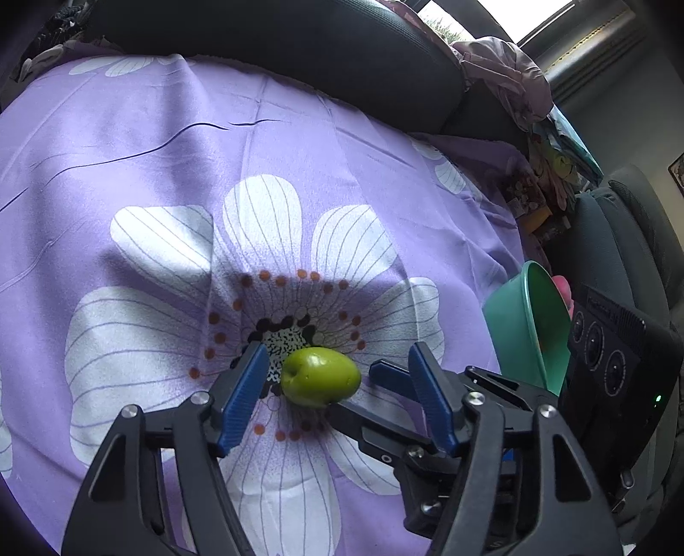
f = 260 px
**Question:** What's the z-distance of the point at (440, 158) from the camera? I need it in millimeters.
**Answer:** Roughly 411 millimeters.

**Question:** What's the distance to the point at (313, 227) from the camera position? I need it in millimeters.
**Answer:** 164 millimeters, roughly.

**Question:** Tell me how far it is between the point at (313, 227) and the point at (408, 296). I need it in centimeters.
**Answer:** It's about 7.7 centimeters.

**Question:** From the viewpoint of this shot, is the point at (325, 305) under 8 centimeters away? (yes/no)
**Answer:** No.

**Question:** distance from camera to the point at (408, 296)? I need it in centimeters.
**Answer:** Estimated at 17.2 centimeters.

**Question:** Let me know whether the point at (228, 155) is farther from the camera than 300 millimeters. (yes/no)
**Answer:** No.

